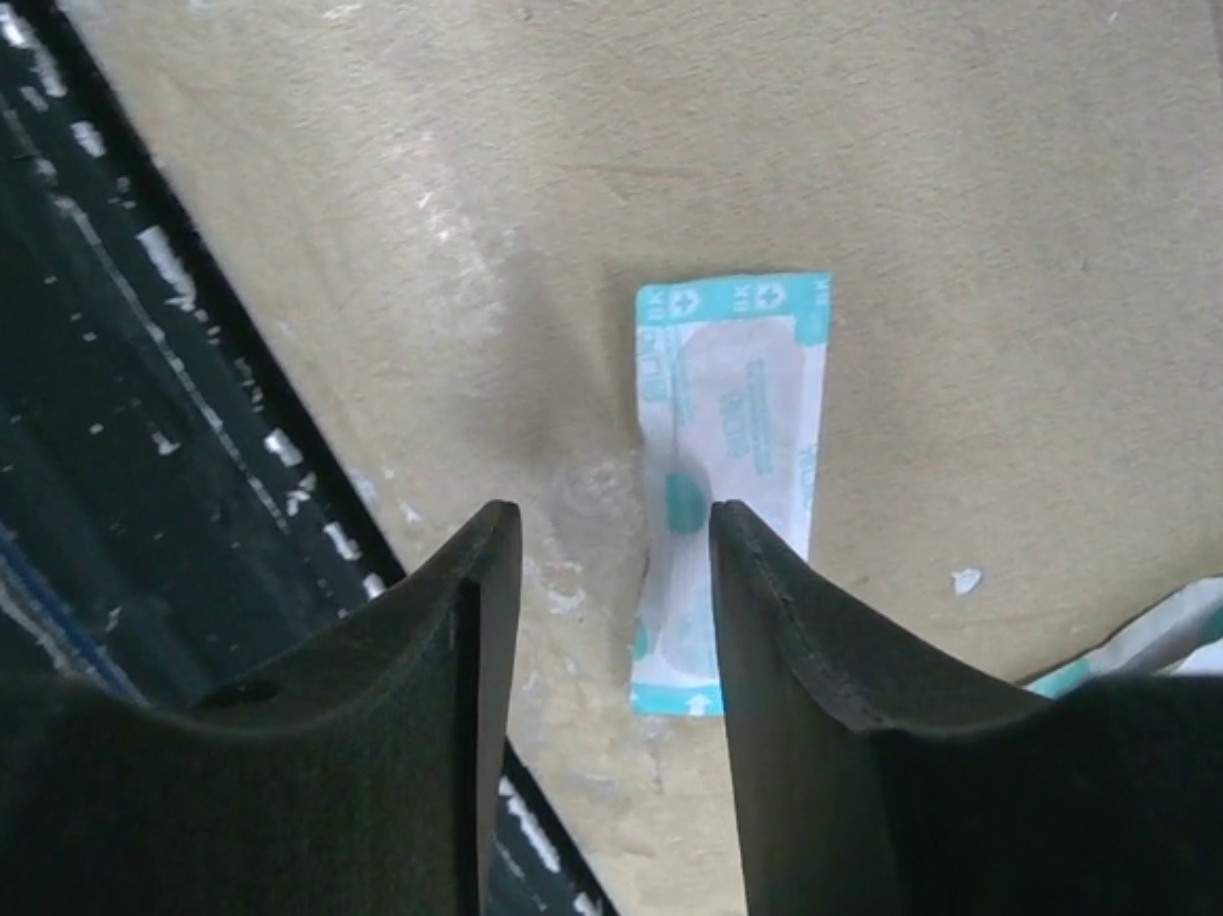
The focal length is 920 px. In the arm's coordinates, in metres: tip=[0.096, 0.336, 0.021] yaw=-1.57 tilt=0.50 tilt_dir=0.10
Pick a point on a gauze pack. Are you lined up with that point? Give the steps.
Gauze pack: pixel (735, 333)
Spot straight below the gripper: (620, 475)
Offset right in the picture: about 0.019 m
Offset up in the picture: about 0.027 m
Picture right, in the arm's axes = (cos(yaw), sin(yaw)) = (cos(-1.57), sin(-1.57)) = (0.001, -1.000)
Picture up, in the arm's axes = (-sin(yaw), cos(yaw)) = (1.000, 0.001)
Move = offset right * picture right + offset up * picture up = 0.019 * (0.001, -1.000) + 0.027 * (1.000, 0.001) = (0.027, -0.019) m
New position = tip + move = (0.096, 0.336) + (0.027, -0.019) = (0.123, 0.317) m
Distance to move = sqrt(0.027^2 + (-0.019)^2) = 0.033 m
Lined up (within 0.02 m)? 0.033 >= 0.02, so no
